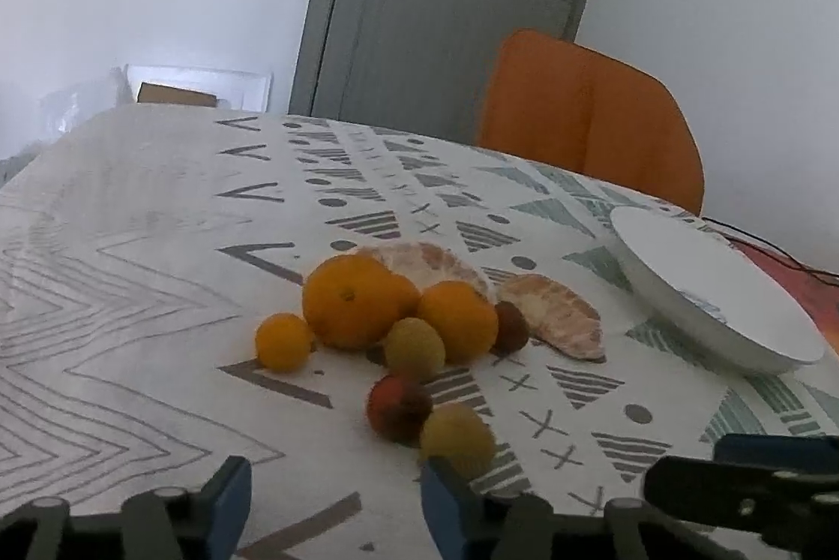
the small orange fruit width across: 24 mm
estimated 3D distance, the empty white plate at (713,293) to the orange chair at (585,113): 567 mm
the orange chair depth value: 835 mm
